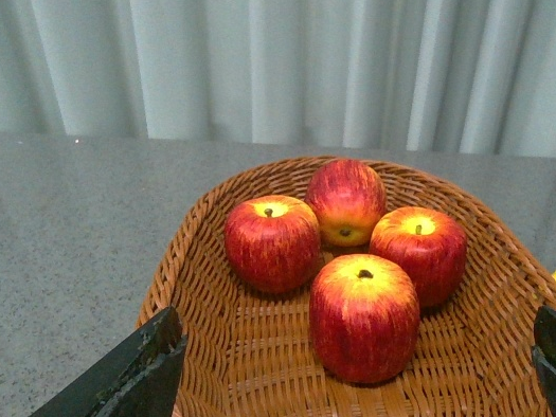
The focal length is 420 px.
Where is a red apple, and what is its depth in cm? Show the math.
Pixel: (422, 239)
Edge pixels: (390, 212), (457, 285)
Size in the image = sqrt((457 - 390)^2 + (285 - 212)^2) = 99 px
Real size: about 6.8 cm
Depth = focal length * real size / size in the image = 420 * 6.8 / 99 = 28.8 cm
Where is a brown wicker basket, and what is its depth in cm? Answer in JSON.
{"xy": [259, 405], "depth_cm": 23.8}
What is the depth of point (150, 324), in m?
0.087
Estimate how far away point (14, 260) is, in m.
0.372
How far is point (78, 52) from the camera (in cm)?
60.9
